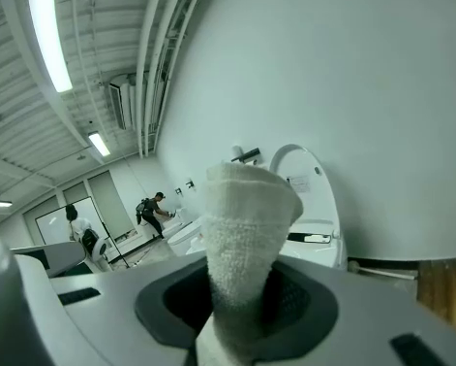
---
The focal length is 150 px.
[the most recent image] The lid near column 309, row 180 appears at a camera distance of 71.2 centimeters.
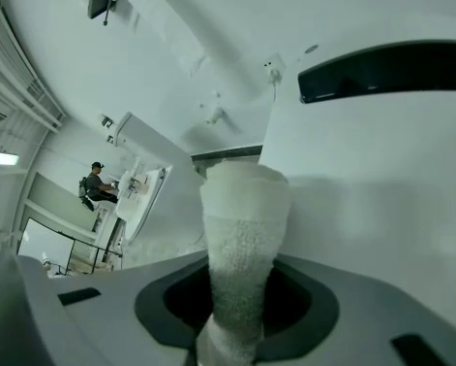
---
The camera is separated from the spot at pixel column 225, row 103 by 61.9 centimeters.
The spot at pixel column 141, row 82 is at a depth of 68.8 centimeters.
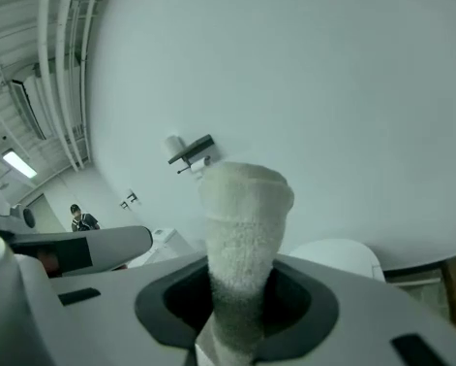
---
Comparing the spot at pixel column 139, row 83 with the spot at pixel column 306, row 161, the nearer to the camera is the spot at pixel column 306, row 161.
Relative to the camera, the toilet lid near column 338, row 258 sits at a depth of 38.5 centimeters.
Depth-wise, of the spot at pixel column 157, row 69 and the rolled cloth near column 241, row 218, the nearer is the rolled cloth near column 241, row 218.
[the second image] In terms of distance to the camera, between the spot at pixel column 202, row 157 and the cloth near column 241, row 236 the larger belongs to the spot at pixel column 202, row 157.
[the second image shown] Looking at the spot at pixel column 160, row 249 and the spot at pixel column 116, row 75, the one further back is the spot at pixel column 160, row 249.
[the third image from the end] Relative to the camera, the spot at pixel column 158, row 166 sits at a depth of 453.7 centimeters.
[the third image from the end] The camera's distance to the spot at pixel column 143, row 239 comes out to 393.7 centimeters.
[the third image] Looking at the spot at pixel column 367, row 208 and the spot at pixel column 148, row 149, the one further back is the spot at pixel column 148, row 149.
